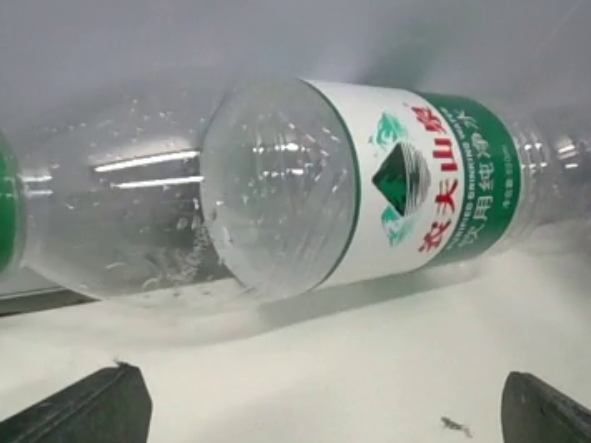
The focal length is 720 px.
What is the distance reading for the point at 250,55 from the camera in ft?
0.704

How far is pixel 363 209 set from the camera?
0.643 ft

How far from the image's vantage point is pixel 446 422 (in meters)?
0.230

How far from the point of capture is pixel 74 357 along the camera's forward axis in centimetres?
17.7

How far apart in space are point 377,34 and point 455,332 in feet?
0.362

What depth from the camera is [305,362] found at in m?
0.216

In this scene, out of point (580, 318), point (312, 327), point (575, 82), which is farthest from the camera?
point (575, 82)

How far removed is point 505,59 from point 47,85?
0.188 m

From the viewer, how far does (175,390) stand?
185mm

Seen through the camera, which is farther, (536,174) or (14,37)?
(536,174)

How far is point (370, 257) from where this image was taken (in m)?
0.206

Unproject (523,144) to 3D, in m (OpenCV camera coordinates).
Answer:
(0.082, -0.028, 0.260)

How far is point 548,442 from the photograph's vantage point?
0.109m

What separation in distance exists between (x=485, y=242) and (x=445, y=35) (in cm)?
7.4

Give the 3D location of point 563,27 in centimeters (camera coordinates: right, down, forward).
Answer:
(11.1, -8.0, 30.2)

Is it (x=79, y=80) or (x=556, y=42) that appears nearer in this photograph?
(x=79, y=80)

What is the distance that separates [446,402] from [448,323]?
0.126ft

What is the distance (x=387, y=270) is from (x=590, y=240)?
0.218 meters

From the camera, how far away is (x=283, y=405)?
20.0 centimetres

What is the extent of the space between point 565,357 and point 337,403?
0.438 ft

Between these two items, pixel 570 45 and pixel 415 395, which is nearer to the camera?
pixel 415 395

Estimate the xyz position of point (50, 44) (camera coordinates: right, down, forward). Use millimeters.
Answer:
(-56, -40, 175)

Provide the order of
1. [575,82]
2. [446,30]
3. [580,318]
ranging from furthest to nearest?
[575,82] > [580,318] > [446,30]
